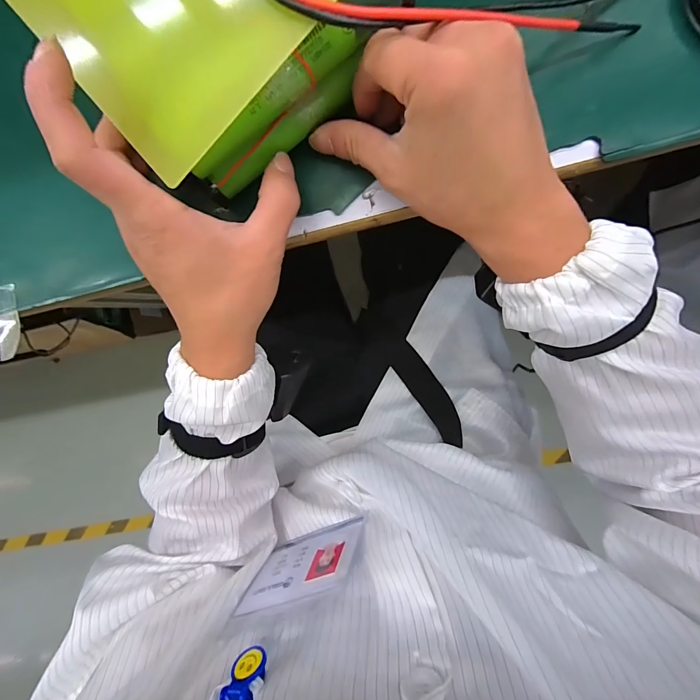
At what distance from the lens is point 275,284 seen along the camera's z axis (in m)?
0.21

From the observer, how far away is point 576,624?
0.577 ft

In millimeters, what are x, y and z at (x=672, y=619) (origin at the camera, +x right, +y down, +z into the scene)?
(152, 127, 170)

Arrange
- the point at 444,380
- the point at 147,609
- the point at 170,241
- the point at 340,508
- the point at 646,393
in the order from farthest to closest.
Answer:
the point at 444,380
the point at 340,508
the point at 147,609
the point at 646,393
the point at 170,241

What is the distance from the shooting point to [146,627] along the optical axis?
8.78 inches

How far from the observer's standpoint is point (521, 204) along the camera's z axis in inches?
6.94

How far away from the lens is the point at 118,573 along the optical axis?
25.3 centimetres

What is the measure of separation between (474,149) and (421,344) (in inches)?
10.03

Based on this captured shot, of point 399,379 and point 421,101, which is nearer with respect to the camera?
point 421,101

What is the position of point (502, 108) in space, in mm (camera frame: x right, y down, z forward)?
(65, -103, 154)

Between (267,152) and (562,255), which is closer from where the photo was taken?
(562,255)

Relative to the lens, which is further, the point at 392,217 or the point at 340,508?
the point at 340,508

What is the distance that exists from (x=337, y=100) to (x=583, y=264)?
0.524 feet

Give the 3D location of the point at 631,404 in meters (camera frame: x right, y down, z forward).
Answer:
(0.165, 0.032, 0.211)

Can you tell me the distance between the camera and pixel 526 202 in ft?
0.58

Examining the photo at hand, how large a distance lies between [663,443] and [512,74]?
0.21 meters

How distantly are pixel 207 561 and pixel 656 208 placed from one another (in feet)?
2.36

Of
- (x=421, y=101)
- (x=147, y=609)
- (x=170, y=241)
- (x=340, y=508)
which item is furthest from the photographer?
(x=340, y=508)

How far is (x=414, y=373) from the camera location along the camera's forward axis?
39.0 cm

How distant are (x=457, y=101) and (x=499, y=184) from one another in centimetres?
4.1

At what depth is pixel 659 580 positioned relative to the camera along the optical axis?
0.19 m

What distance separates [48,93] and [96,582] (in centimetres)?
28.7

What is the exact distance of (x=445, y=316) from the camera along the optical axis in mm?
400
